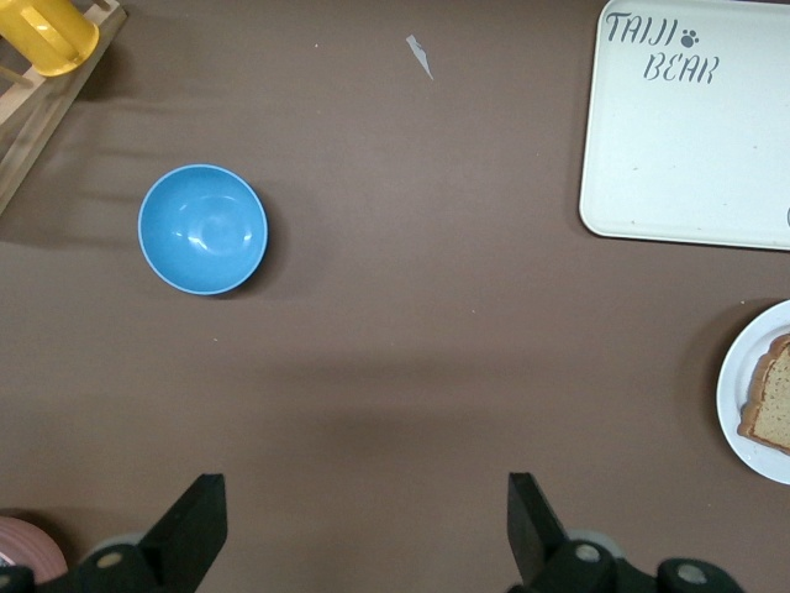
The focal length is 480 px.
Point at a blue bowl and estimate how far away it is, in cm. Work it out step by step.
Position in the image: (201, 225)
Edges: (203, 164), (203, 294)
Apparent size = 294 - 164 = 130 px
True size ≈ 13.7 cm
Distance from the camera = focal length · true size / apparent size = 480 · 13.7 / 130 = 50.6 cm
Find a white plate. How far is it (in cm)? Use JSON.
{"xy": [769, 462], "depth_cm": 55.5}
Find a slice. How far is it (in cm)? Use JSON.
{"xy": [767, 410], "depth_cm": 53.0}
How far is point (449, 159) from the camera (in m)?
0.541
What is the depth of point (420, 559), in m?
0.583
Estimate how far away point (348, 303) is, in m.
0.555
